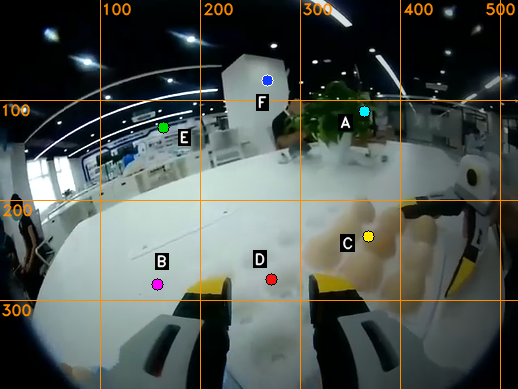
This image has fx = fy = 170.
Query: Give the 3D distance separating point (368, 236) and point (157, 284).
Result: Best guess: 0.292 meters.
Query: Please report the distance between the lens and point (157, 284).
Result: Point (157, 284) sits about 0.192 meters away.
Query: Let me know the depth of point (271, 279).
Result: The depth is 0.157 meters.
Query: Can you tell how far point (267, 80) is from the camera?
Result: 2.858 meters.
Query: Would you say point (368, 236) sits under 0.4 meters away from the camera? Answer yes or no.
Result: Yes.
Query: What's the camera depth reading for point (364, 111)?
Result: I'd say 0.524 meters.
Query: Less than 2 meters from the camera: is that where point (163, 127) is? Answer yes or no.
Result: No.
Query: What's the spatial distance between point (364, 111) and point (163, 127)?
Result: Around 5.533 meters, point to point.
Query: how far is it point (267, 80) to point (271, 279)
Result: 3.620 meters
